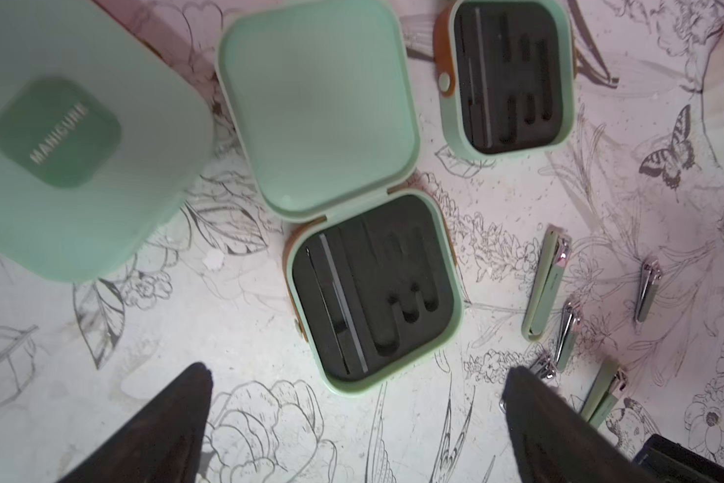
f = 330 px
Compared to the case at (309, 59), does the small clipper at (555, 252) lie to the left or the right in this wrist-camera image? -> right
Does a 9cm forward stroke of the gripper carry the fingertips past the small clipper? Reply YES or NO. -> NO
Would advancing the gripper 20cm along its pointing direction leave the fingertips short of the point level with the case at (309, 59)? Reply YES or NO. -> NO
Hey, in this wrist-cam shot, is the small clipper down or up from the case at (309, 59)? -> down
